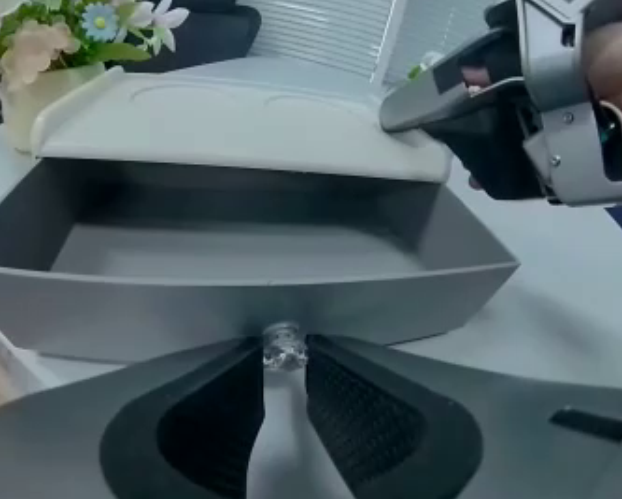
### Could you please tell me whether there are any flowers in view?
Yes, there are flowers at the upper left.

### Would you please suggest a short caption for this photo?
Gripper at an open, empty drawer

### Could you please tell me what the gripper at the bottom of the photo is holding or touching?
A small clear knob

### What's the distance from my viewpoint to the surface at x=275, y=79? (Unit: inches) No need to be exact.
22

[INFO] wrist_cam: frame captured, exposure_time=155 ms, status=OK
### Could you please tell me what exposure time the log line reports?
The log line reports an exposure time of 155 ms.

